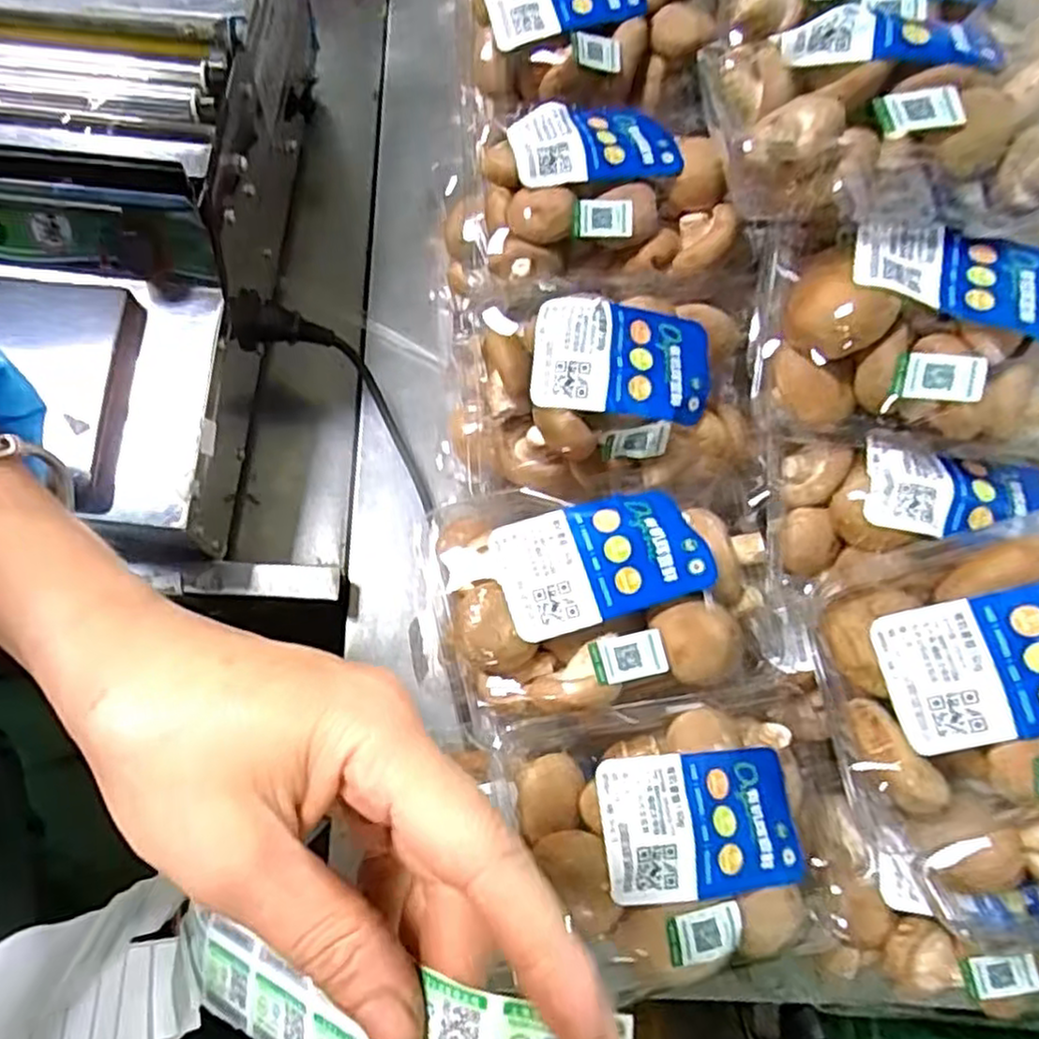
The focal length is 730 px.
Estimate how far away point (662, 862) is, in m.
0.308
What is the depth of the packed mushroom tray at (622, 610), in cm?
36.6
